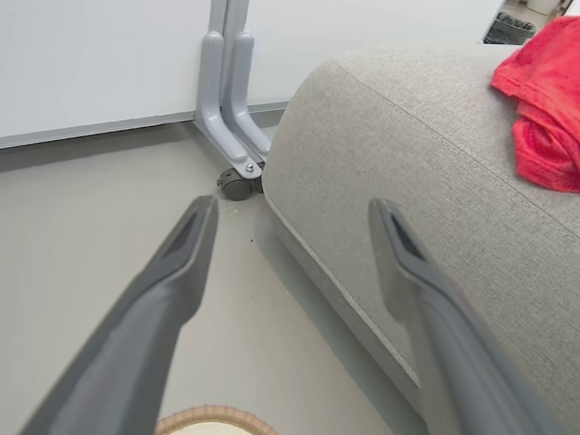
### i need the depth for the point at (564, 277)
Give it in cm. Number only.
28.3

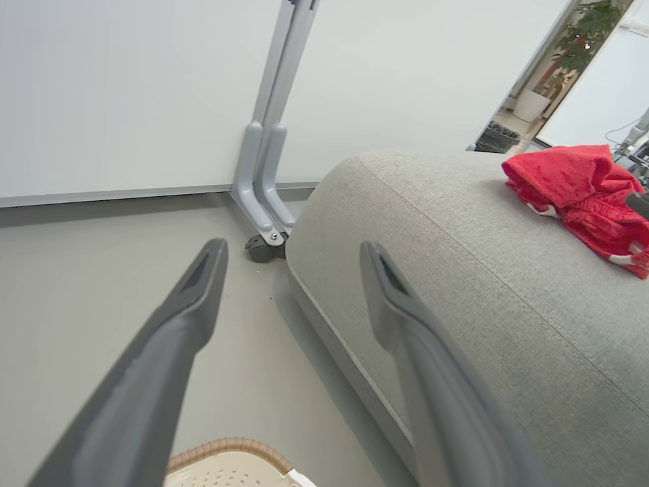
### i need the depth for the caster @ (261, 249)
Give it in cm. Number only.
69.6

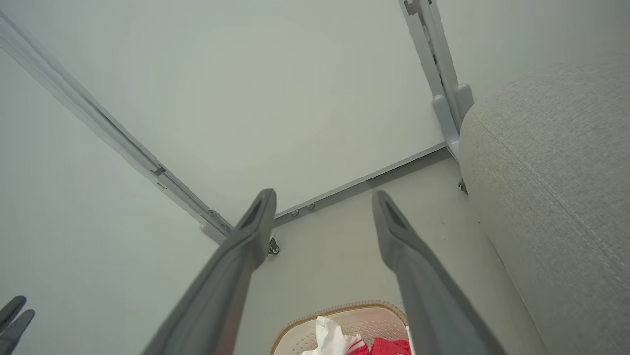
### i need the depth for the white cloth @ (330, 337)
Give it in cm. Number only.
46.5

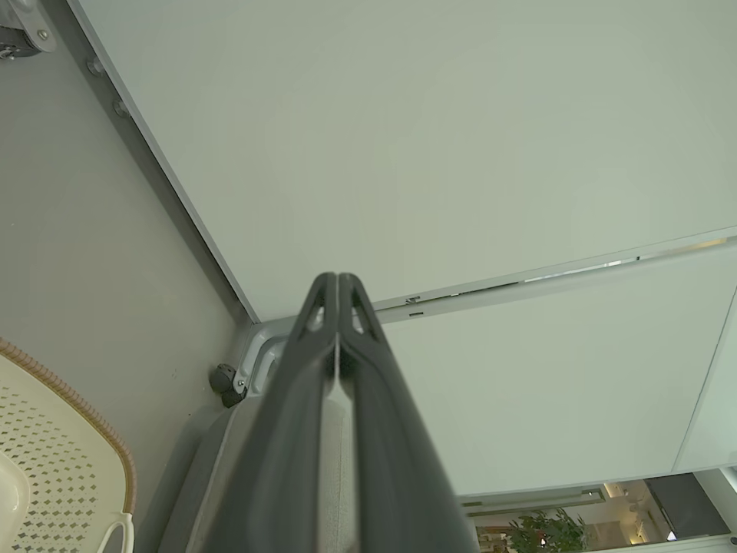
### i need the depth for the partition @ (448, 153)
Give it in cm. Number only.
72.7

